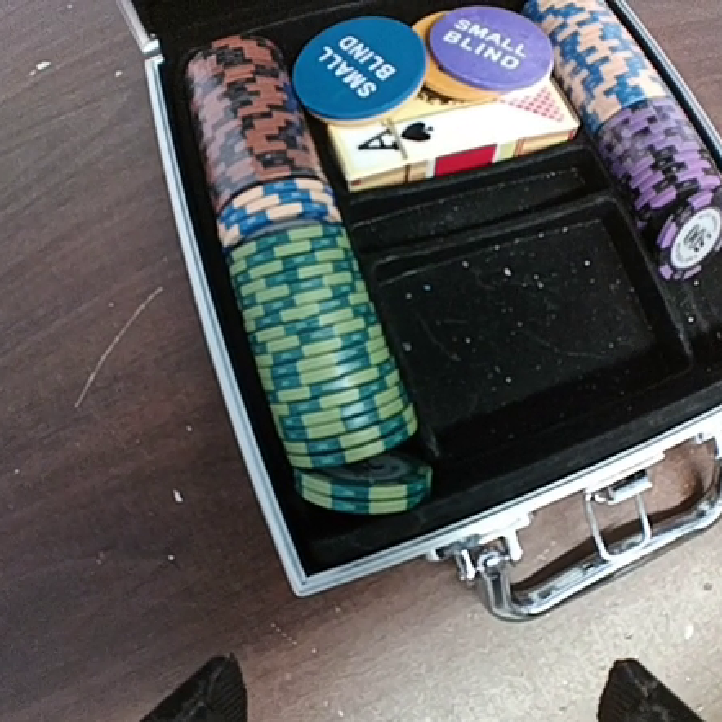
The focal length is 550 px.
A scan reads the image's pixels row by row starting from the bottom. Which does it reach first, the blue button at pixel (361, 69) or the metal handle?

the metal handle

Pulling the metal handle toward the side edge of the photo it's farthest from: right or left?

left

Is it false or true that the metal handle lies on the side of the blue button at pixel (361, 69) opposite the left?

true

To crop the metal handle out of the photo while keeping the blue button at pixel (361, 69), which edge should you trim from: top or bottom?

bottom

